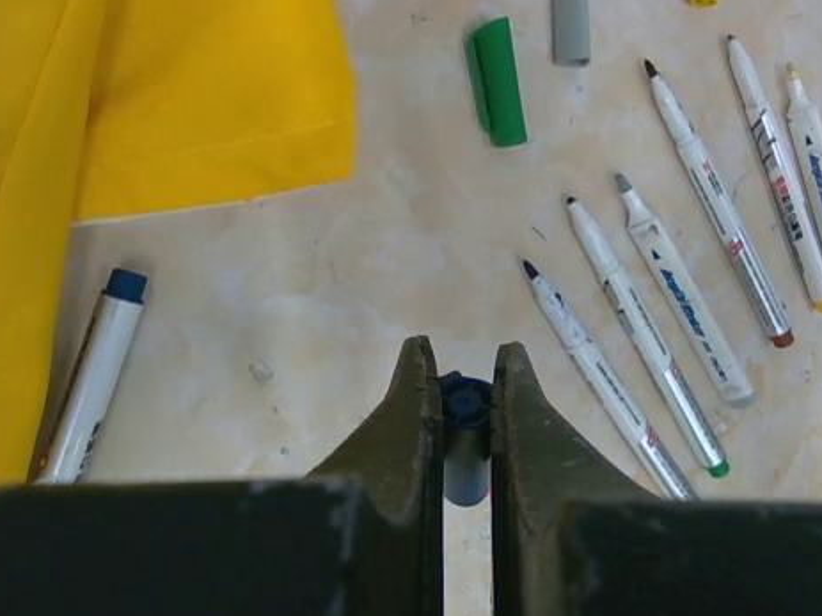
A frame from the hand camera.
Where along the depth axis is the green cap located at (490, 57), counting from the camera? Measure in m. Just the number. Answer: 0.228
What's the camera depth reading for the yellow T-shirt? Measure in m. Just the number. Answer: 0.173
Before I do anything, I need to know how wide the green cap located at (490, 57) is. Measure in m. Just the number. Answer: 0.015
